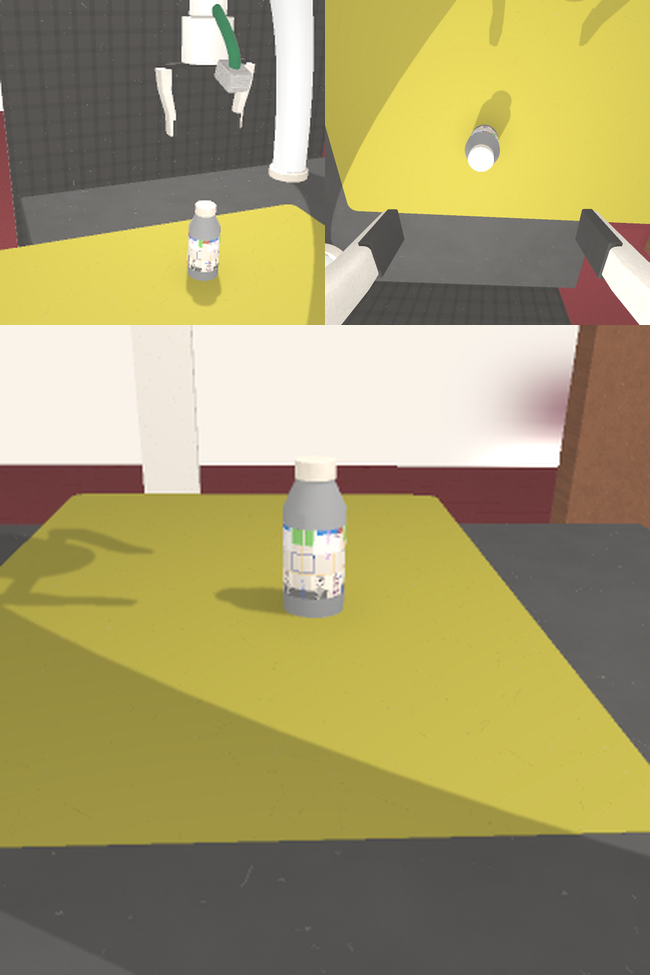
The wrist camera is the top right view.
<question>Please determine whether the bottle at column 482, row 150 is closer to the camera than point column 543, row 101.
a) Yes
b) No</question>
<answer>a)</answer>
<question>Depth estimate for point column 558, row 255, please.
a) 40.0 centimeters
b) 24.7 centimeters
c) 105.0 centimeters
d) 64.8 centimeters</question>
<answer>a)</answer>
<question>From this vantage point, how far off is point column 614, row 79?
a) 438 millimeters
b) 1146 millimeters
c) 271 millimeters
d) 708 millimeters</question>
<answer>c)</answer>
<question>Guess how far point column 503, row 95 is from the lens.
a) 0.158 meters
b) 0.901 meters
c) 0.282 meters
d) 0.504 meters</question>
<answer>c)</answer>
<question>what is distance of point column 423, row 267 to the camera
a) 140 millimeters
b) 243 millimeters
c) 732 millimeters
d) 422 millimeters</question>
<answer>d)</answer>
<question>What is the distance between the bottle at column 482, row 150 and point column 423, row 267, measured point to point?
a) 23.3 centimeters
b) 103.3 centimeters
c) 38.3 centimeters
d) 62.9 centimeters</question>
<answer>c)</answer>
